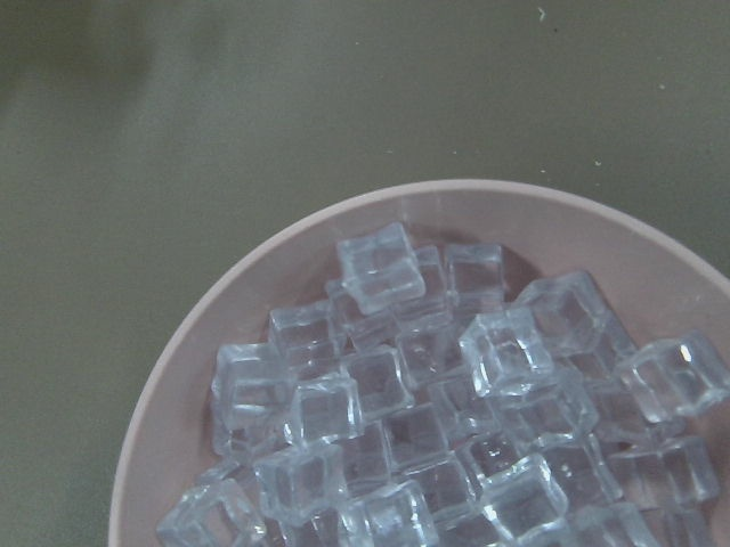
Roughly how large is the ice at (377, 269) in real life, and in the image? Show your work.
Actual size ≈ 2.5 cm
Edge pixels: (343, 281), (415, 257)
Size in pixels = √((415 - 343)² + (281 - 257)²) = 76 px
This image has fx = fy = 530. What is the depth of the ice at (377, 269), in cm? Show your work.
Depth = focal length · actual size / size in pixels = 530 · 2.5 / 76 = 17.4 cm
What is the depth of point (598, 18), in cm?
26.6
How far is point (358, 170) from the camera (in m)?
0.270
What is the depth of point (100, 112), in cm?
30.0
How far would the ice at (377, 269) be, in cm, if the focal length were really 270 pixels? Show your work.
Depth = focal length · actual size / size in pixels = 270 · 2.5 / 76 = 8.9 cm
